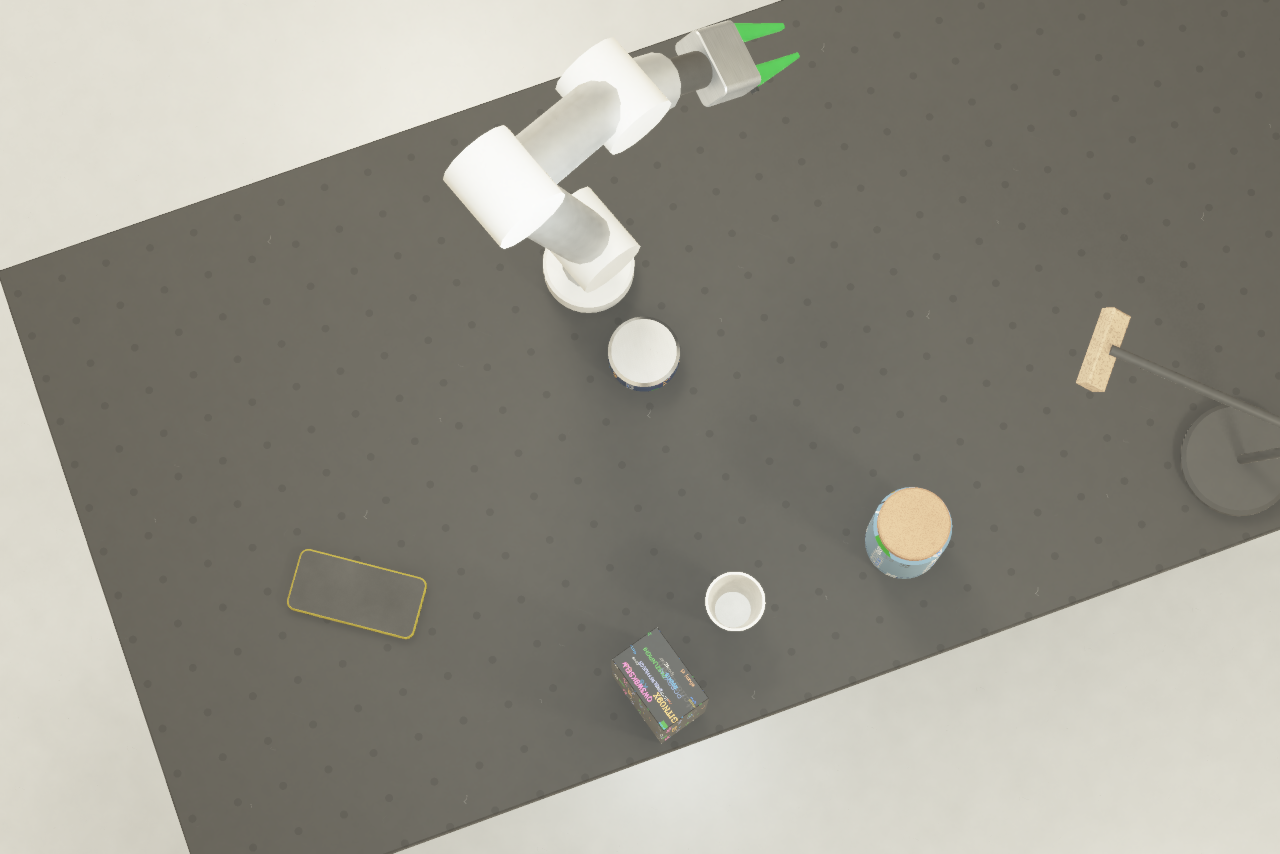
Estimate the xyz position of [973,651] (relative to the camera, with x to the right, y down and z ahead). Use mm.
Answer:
(480, 323, 4125)

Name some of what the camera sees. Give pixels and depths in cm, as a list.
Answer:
- can (643, 354): 336.9 cm
- box (659, 685): 316.3 cm

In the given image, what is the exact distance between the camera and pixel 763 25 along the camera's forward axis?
124.15 inches

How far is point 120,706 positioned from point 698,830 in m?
0.84

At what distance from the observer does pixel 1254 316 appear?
3.42m

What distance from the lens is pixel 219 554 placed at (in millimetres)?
3355

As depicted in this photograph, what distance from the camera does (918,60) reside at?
3478 mm

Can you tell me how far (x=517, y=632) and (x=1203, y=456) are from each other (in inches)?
32.70

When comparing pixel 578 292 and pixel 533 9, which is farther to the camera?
pixel 533 9

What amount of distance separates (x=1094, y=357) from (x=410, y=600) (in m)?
0.84

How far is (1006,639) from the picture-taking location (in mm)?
4129

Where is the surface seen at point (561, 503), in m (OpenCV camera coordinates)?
(-0.092, 0.090, 3.370)

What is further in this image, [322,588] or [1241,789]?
[1241,789]

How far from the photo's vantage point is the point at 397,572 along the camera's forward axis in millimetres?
3345

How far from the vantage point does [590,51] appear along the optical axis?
9.701 feet

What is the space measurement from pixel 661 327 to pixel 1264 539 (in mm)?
1212

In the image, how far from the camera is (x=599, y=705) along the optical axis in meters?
3.32

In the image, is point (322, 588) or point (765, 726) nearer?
point (322, 588)
